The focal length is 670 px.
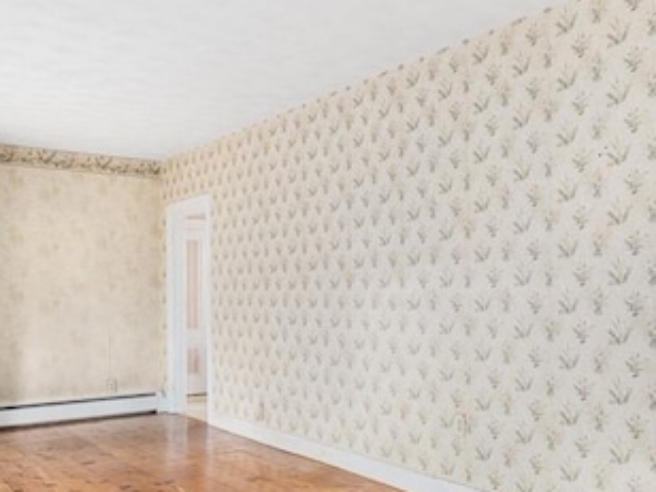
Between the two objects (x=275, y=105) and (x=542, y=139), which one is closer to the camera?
(x=542, y=139)

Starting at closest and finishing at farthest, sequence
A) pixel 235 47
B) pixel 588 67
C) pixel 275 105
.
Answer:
pixel 588 67
pixel 235 47
pixel 275 105

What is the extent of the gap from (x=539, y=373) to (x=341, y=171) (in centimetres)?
215

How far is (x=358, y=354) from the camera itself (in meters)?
4.65

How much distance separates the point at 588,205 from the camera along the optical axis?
3223 mm

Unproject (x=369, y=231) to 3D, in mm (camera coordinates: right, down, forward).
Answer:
(292, -95, 4601)

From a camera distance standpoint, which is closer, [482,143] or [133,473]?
[482,143]

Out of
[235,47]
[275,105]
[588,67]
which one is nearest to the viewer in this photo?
[588,67]

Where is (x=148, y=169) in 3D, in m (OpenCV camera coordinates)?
(-1.96, -0.82, 7.50)

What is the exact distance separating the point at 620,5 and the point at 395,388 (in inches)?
99.9

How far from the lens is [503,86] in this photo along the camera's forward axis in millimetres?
3701

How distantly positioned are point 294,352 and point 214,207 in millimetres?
1915

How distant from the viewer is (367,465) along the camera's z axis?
4.49m

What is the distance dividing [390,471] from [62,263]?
170 inches

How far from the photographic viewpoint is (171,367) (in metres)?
7.30

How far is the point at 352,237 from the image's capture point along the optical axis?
15.6ft

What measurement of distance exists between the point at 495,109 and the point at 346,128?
1.37 meters

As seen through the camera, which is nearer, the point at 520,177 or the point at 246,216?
the point at 520,177

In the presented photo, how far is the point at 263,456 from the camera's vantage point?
16.9 feet

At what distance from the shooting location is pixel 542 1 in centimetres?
342

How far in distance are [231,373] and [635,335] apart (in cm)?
400

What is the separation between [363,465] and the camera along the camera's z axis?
4528 mm

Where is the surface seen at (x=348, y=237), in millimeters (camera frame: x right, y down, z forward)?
(152, -53, 4803)
